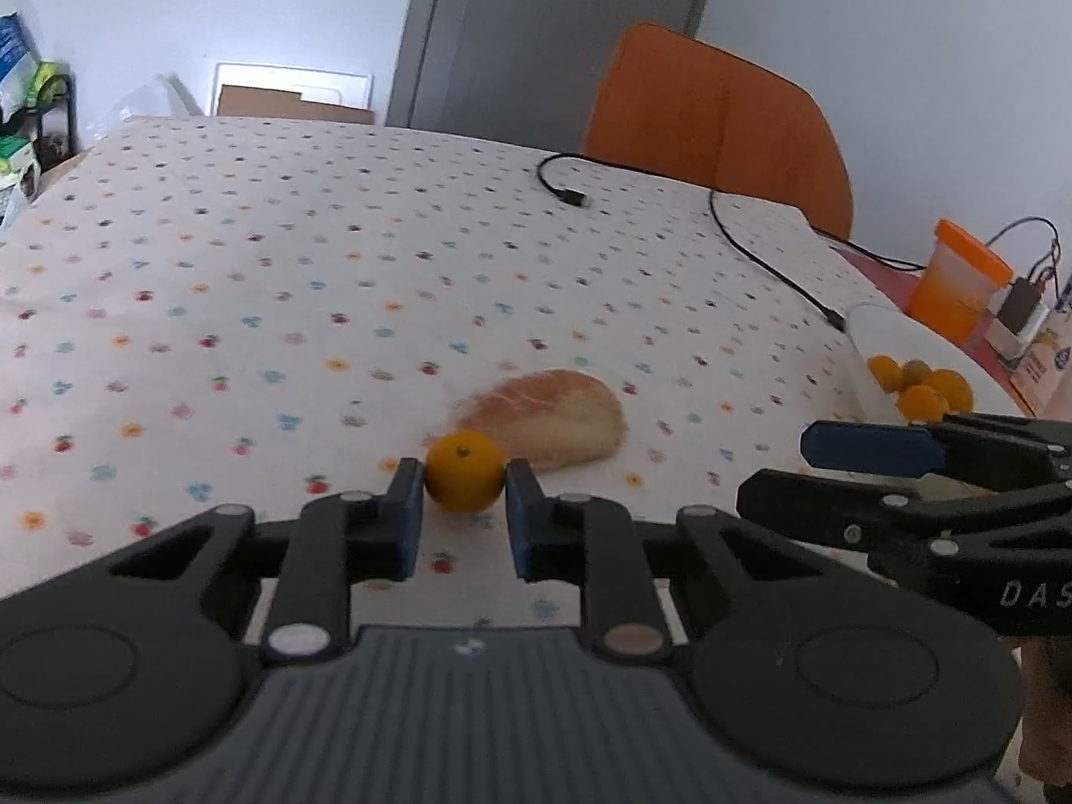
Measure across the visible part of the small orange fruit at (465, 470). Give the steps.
True size ~ 2.3 cm
Edge pixels: (465, 431), (465, 513)
Apparent size = 513 - 431 = 82 px
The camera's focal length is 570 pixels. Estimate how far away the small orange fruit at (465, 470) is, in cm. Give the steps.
Depth = focal length * true size / apparent size = 570 * 2.3 / 82 = 16.0 cm
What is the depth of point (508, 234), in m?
0.34
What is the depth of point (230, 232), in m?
0.28
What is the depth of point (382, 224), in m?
0.32
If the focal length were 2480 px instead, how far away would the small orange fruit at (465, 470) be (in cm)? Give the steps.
Depth = focal length * true size / apparent size = 2480 * 2.3 / 82 = 69.6 cm
